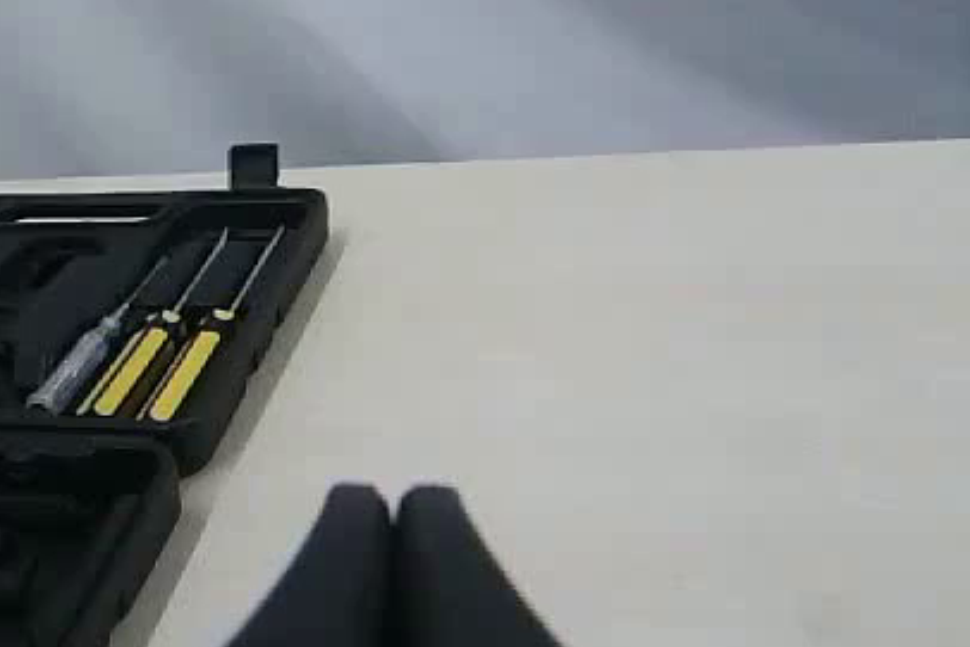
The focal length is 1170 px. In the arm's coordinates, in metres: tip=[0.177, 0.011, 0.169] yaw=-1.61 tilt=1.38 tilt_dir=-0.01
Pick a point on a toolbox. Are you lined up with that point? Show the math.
Toolbox: at (113, 574)
Spot straight below the gripper: below the image
Gap right in the image: about -0.103 m
Gap up in the image: about 0.182 m
Image right, in the arm's axes = (cos(yaw), sin(yaw)) = (cos(-1.61), sin(-1.61)) = (-0.039, -0.999)
Image up, in the arm's axes = (-sin(yaw), cos(yaw)) = (0.999, -0.039)
Move = gap right * image right + gap up * image up = -0.103 * (-0.039, -0.999) + 0.182 * (0.999, -0.039) = (0.186, 0.096) m
Target = tip + move = (0.177, 0.011) + (0.186, 0.096) = (0.363, 0.107) m
Length of the move = sqrt(0.186^2 + 0.096^2) = 0.209 m
Lined up (within 0.02 m)? 0.209 >= 0.02, so no
